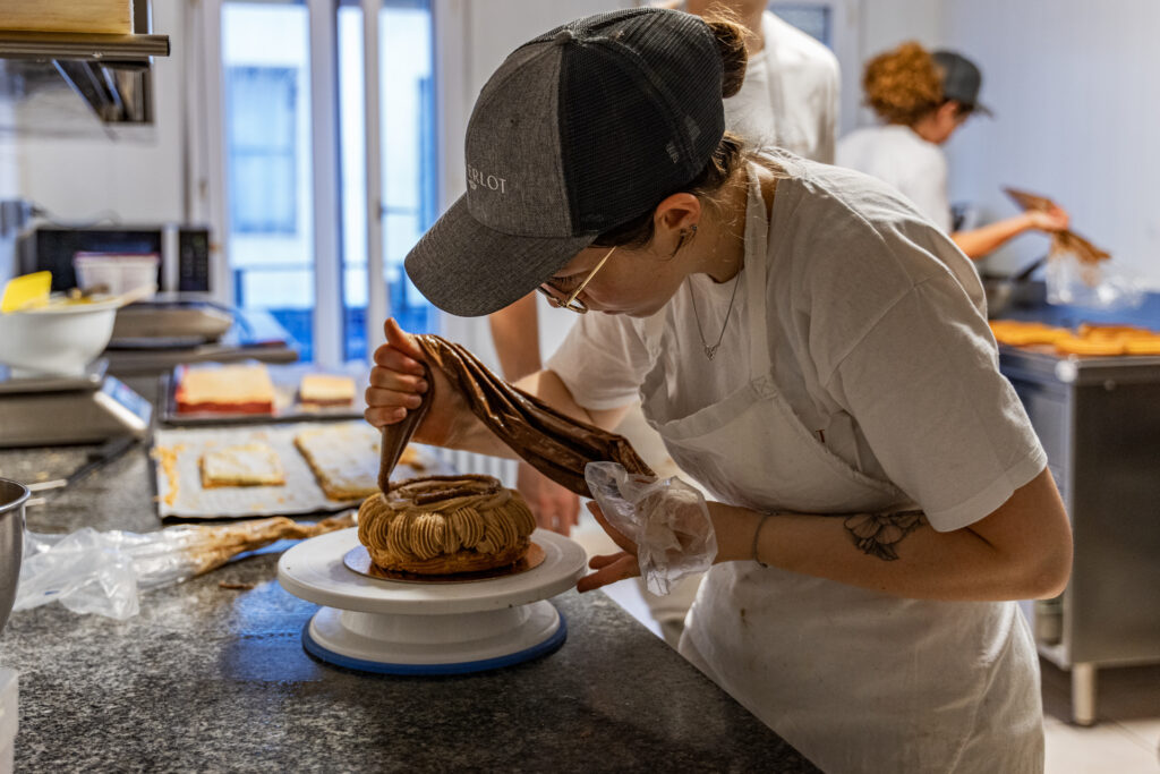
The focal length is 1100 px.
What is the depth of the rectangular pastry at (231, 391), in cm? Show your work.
Edge pixels: (175, 388), (274, 388)
Real span ≈ 22.2 cm
Apparent span = 274 − 175 = 99 px
Depth = focal length × real span / apparent span = 1100 × 22.2 / 99 = 246.7 cm
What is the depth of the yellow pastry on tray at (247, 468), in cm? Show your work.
Edge pixels: (198, 467), (281, 464)
Real span ≈ 14.3 cm
Apparent span = √((281 − 198)² + (467 − 464)²) = 83 px
Depth = focal length × real span / apparent span = 1100 × 14.3 / 83 = 189.5 cm
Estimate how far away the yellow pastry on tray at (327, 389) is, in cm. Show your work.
Edge pixels: (299, 389), (356, 389)
Real span ≈ 13.2 cm
Apparent span = 356 − 299 = 57 px
Depth = focal length × real span / apparent span = 1100 × 13.2 / 57 = 254.7 cm
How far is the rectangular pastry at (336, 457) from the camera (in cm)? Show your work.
Edge pixels: (293, 442), (379, 442)
Real span ≈ 15.7 cm
Apparent span = 379 − 293 = 86 px
Depth = focal length × real span / apparent span = 1100 × 15.7 / 86 = 200.8 cm
